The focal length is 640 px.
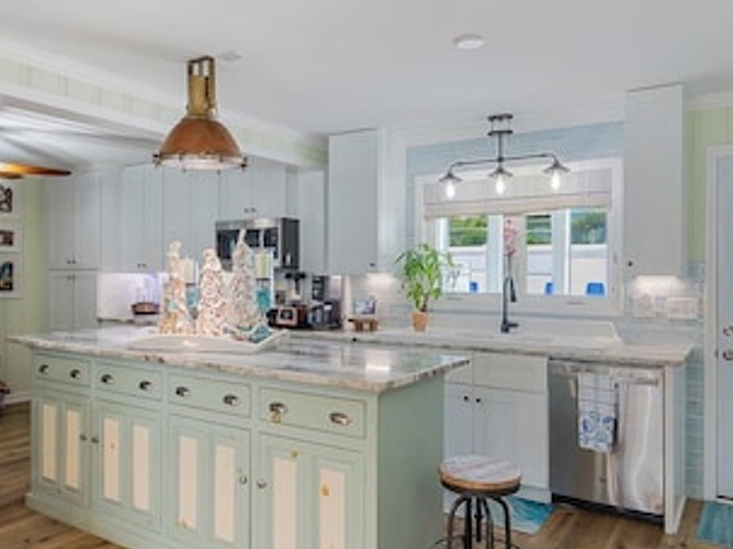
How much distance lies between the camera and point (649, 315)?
13.2 ft

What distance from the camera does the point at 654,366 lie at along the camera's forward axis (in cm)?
344

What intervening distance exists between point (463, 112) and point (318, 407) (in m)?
2.66

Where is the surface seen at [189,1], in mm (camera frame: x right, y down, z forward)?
(-716, -1110, 2625)

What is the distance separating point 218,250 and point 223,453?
312cm

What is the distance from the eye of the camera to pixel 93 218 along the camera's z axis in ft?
21.5

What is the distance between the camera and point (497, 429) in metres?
3.95

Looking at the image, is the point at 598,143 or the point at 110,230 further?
the point at 110,230

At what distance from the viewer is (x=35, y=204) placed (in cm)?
686

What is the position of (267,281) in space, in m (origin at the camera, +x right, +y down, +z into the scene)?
(-0.53, 0.04, 3.42)

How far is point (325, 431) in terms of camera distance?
8.24 feet

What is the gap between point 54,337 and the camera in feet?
11.9

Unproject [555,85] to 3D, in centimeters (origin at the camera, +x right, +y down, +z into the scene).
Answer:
(112, -112, 380)

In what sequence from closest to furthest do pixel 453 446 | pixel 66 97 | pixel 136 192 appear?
pixel 66 97 < pixel 453 446 < pixel 136 192

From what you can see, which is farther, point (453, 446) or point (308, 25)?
point (453, 446)

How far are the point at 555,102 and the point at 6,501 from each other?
13.9 ft

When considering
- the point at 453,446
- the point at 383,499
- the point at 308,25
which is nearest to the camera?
the point at 383,499

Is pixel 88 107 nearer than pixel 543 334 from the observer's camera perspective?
Yes

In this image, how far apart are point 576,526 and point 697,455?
97 centimetres

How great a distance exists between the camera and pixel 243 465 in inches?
109

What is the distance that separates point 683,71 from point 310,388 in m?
2.64

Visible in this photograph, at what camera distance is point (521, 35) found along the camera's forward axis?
298 cm

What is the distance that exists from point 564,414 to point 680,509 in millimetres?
803
